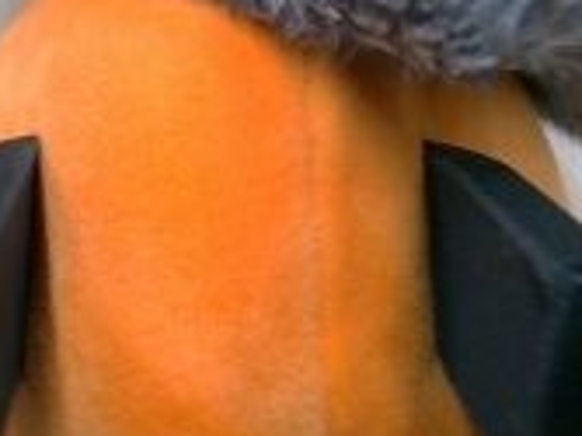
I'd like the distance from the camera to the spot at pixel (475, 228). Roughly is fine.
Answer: Depth: 3 inches.
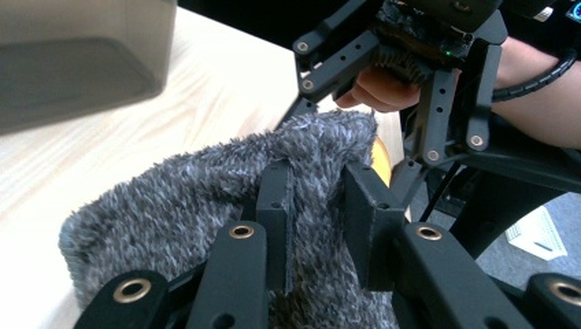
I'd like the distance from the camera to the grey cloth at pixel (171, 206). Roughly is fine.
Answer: Depth: 4 inches.
